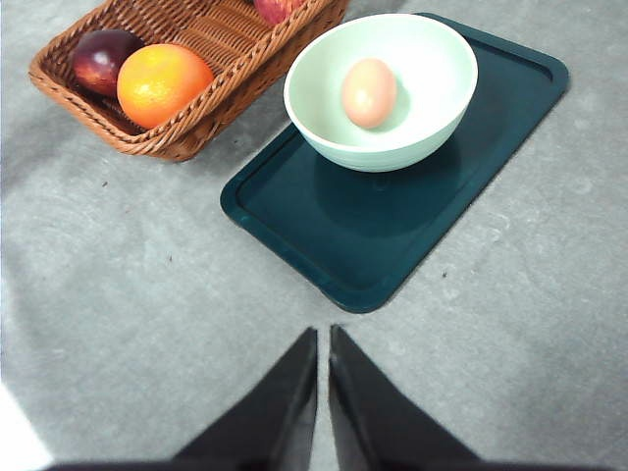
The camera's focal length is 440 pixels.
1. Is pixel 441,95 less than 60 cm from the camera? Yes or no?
Yes.
